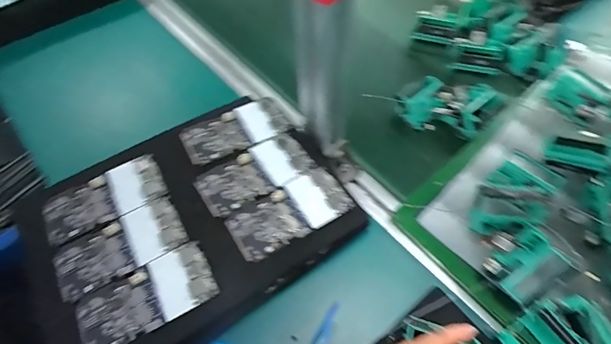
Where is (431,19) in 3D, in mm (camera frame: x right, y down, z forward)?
(221, -266, 646)

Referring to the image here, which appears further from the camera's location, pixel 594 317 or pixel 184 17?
pixel 184 17

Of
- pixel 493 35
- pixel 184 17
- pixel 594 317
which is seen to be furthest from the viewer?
pixel 184 17

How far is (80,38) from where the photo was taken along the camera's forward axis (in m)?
0.696

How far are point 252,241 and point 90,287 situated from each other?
17.2 cm

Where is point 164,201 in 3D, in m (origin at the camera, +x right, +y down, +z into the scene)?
(-0.164, 0.035, 0.431)

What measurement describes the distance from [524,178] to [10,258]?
754 millimetres

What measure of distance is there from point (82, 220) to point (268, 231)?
214mm

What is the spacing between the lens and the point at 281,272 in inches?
15.47

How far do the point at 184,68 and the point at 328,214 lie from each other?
34.57 inches

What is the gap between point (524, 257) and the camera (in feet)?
1.220

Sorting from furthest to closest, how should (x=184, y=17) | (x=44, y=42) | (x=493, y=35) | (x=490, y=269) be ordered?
(x=184, y=17) > (x=44, y=42) > (x=493, y=35) > (x=490, y=269)

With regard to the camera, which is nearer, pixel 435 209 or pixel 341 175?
pixel 435 209

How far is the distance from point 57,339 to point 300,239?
1.676ft

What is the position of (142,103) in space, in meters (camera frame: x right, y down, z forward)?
(-0.478, -0.200, 1.088)

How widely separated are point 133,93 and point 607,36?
1074mm

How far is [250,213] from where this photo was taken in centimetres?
42.2

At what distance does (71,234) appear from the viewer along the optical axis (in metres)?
0.414

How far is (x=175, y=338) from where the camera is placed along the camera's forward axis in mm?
355

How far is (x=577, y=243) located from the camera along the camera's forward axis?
41.1 cm

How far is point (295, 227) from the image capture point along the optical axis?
409 millimetres

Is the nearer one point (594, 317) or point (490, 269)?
point (594, 317)

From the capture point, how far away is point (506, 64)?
58.5 cm
